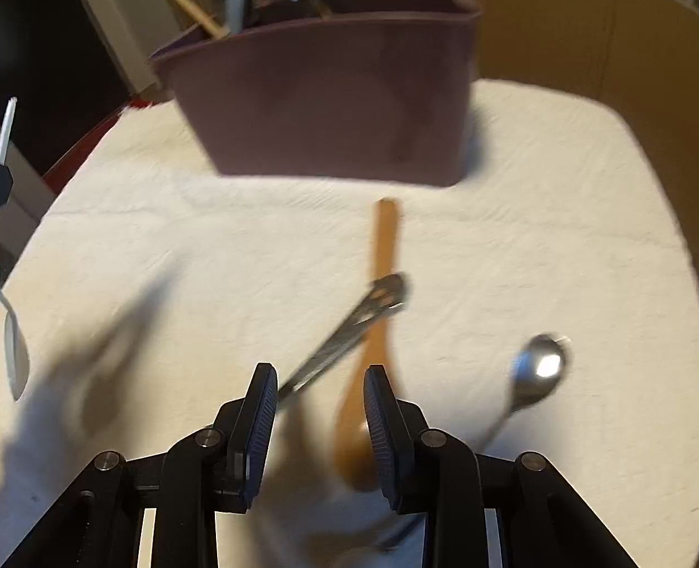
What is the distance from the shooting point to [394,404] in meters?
0.09

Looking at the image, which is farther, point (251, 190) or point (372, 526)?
point (251, 190)

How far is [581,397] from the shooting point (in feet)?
0.41

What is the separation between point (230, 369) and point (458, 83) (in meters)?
0.18

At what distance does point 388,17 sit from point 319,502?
205 millimetres

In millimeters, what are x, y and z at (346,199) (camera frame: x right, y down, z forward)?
(-1, -50, 200)

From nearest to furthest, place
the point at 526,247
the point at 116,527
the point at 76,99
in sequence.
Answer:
the point at 116,527 < the point at 526,247 < the point at 76,99

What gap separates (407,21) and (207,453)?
0.549 ft

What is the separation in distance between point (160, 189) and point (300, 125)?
13.9 centimetres

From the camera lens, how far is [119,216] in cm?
23.2

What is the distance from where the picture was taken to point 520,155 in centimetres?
20.4

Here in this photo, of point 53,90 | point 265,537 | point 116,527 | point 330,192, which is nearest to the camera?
point 116,527

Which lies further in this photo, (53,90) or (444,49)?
(53,90)

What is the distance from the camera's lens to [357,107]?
16.0cm

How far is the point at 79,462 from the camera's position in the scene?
0.428 feet

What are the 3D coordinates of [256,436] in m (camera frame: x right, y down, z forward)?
(-0.024, 0.040, 0.081)

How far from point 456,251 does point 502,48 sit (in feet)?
1.88

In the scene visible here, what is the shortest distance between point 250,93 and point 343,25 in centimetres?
6.9

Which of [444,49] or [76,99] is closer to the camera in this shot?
[444,49]

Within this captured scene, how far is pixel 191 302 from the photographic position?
177 mm

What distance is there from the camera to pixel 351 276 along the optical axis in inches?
6.79

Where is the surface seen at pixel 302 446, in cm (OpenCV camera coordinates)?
(-1.9, 6.9, 13.2)

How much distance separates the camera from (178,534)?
0.04 metres
